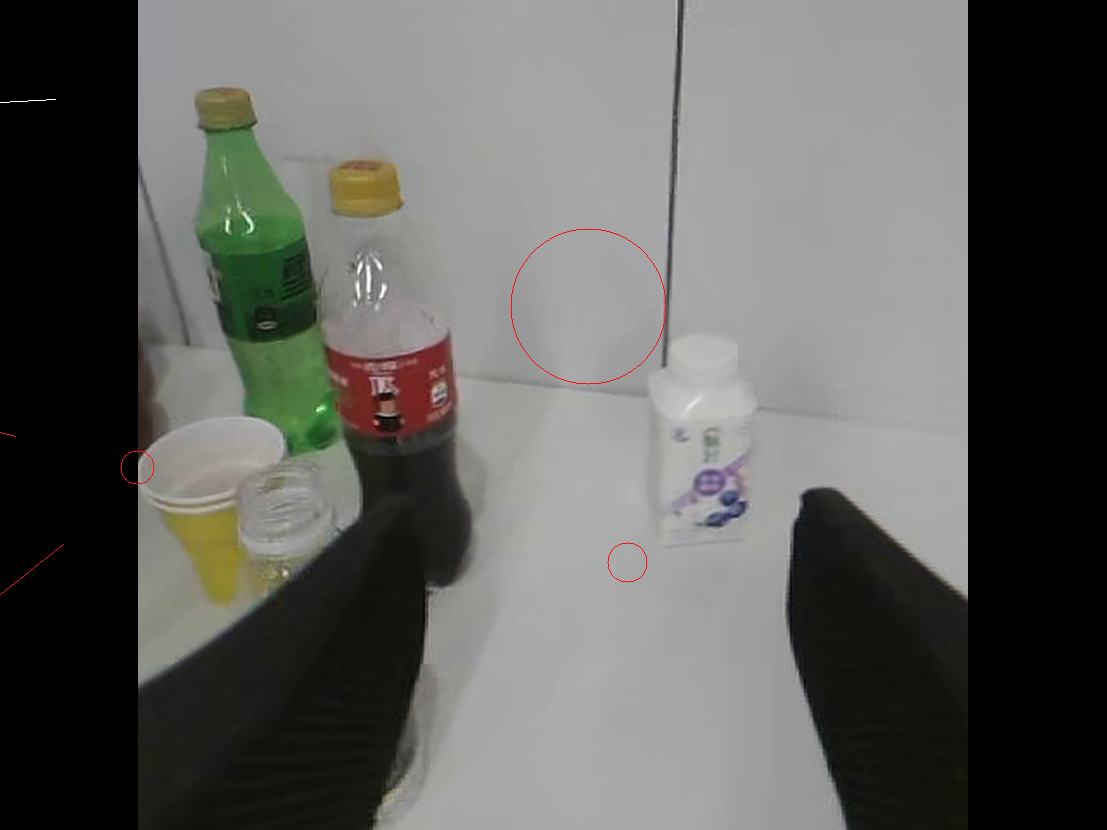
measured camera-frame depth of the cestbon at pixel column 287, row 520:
297 millimeters
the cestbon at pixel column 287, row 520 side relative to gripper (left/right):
left
